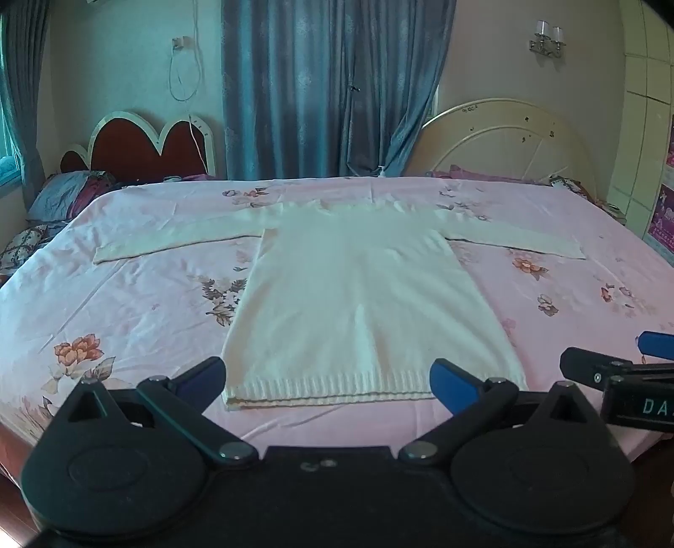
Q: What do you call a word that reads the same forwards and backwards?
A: A palindrome
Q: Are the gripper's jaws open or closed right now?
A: Open
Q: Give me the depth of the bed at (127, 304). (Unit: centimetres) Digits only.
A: 43.6
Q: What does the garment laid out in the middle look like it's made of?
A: Knitted yarn
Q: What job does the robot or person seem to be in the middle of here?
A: Folding or handling clothing
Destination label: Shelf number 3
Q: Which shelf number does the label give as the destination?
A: The label says it should go on shelf number 3.
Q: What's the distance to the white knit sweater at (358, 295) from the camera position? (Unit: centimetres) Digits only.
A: 47.1
